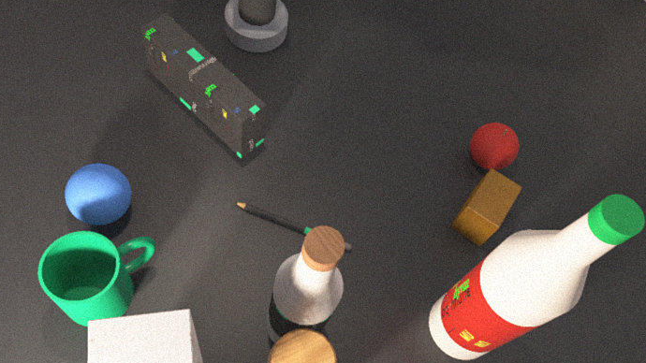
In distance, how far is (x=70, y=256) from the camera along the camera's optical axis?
57.2 centimetres

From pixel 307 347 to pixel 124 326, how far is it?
0.538 ft

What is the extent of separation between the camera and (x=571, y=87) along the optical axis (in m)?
0.833

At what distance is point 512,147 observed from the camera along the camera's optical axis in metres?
0.705

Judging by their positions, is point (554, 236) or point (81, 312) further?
point (81, 312)

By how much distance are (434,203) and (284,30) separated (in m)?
0.305

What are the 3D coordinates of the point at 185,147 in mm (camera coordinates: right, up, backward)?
(-167, 42, -699)

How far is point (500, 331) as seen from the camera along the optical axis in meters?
0.516

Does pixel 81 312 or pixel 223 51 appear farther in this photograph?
pixel 223 51

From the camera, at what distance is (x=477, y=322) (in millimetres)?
529

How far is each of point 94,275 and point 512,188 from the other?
477 mm

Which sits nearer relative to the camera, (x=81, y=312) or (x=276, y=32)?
(x=81, y=312)

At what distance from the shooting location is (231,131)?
670mm

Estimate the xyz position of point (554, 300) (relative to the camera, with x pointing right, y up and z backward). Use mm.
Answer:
(183, -94, -449)

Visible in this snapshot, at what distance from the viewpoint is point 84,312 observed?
1.765 ft

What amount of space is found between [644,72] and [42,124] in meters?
0.844

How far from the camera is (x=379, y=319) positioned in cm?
63.1
